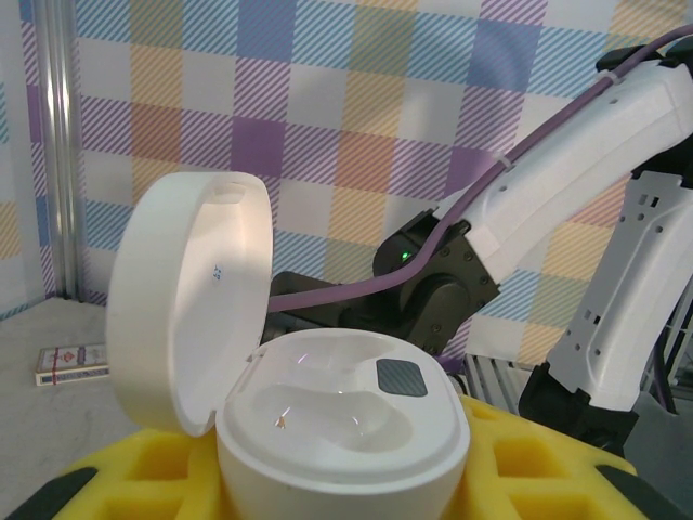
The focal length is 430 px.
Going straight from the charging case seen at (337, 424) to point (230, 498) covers 1.8 cm.
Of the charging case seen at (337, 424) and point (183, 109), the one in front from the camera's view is the charging case seen at (337, 424).
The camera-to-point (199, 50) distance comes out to 66.1 cm.
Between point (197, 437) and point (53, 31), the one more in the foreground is point (197, 437).
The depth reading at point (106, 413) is 48.0 cm.
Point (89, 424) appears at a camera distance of 46.0 cm.
